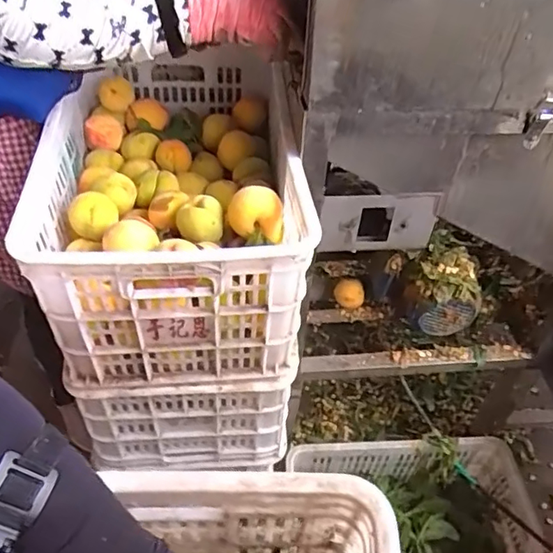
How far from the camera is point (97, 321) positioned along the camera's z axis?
690 mm

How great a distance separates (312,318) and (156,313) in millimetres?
656

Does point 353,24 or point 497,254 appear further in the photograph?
point 497,254

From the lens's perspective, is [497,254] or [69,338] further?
[497,254]

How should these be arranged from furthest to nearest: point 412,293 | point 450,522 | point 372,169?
1. point 450,522
2. point 412,293
3. point 372,169

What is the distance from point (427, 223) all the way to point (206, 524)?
63.6cm

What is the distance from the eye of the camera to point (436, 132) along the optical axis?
73.8cm

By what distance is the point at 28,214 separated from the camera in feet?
2.083

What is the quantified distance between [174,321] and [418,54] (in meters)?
0.454

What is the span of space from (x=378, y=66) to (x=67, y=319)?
511 mm

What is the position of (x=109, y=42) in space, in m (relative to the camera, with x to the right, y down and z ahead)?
(-0.195, -0.273, 0.641)

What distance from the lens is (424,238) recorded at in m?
0.941

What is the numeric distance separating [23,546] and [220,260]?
35.5 centimetres

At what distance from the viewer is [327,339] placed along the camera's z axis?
184.3 cm

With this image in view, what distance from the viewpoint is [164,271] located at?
0.620 metres

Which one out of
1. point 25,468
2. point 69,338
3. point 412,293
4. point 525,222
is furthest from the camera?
point 412,293

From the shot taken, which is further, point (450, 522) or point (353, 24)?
point (450, 522)

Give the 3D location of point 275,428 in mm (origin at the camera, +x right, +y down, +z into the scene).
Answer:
(-3, 271, 952)

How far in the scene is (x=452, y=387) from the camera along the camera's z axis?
166.5 cm

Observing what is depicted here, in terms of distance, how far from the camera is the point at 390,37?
0.654 m

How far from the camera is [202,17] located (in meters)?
0.669

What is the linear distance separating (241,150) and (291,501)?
25.04 inches

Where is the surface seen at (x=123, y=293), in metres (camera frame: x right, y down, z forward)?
(-0.183, 0.021, 0.645)
